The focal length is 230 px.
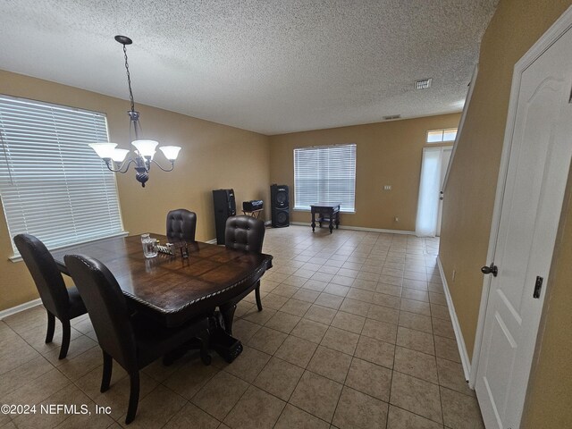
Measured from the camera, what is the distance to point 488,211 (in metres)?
1.46

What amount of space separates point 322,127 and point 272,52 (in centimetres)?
366

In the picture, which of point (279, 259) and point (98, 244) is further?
point (279, 259)

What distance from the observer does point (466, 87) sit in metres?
3.14

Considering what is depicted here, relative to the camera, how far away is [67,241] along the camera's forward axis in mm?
2904

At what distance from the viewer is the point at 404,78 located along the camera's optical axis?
2826 mm

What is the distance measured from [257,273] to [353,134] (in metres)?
4.82

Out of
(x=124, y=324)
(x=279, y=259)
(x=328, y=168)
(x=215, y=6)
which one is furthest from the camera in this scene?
(x=328, y=168)

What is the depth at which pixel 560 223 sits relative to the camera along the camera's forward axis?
751 mm

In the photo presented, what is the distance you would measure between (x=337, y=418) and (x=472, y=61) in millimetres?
3477

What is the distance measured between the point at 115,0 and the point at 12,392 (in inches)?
108

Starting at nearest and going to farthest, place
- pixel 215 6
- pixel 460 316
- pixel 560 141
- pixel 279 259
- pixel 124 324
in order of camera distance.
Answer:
pixel 560 141 < pixel 124 324 < pixel 215 6 < pixel 460 316 < pixel 279 259

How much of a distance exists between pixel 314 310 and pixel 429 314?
3.87ft

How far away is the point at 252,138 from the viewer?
5992mm

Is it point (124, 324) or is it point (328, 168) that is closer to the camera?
point (124, 324)

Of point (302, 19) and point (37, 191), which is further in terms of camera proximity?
point (37, 191)

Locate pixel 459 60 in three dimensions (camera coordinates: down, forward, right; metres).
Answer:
(-1.63, 2.42, 1.84)

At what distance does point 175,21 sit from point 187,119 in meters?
2.73

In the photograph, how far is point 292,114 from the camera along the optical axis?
4.41 metres

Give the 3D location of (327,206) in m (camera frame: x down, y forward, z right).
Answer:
(-0.21, 5.74, 1.04)

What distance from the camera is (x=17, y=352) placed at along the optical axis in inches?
76.4

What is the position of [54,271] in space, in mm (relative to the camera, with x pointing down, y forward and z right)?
(420, 1695, -1711)

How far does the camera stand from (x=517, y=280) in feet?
3.36
